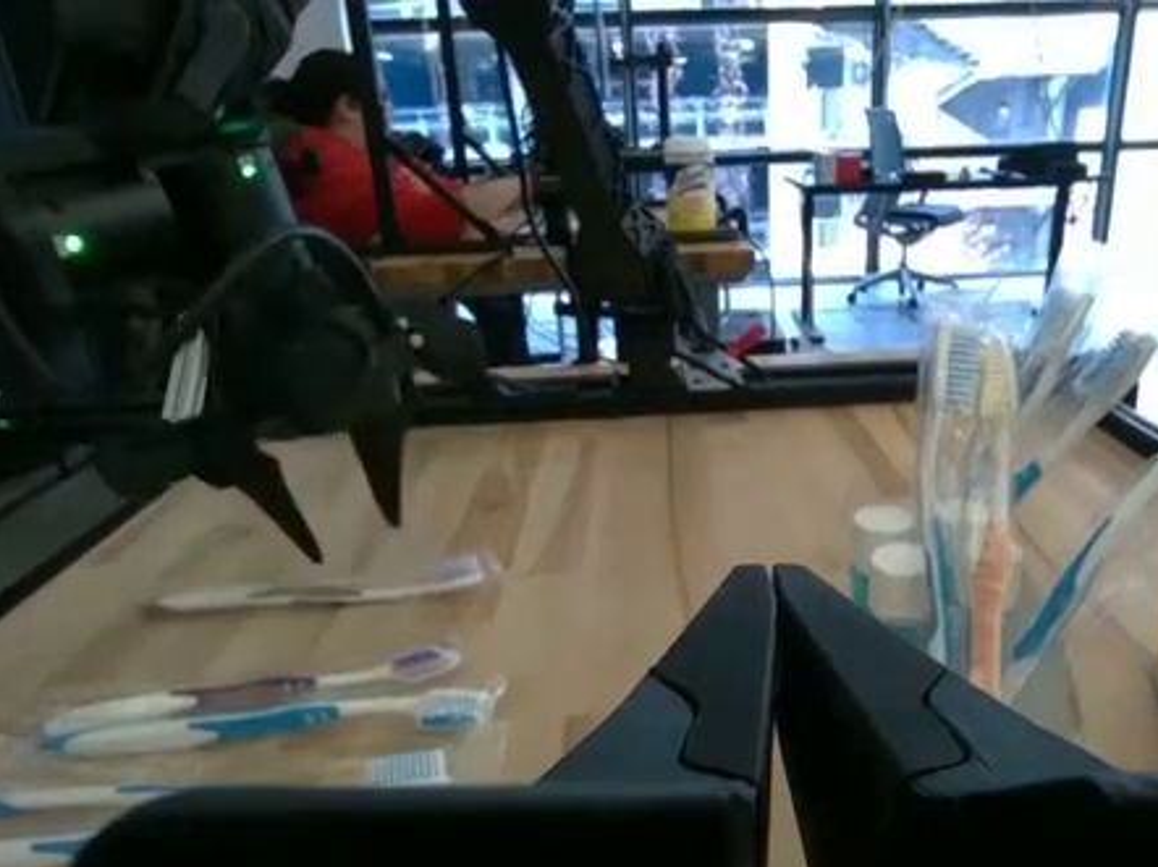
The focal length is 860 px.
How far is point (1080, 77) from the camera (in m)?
4.367
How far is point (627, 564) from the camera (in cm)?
49.9
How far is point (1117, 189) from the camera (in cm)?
445.1
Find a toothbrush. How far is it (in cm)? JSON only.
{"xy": [454, 708], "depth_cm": 36.7}
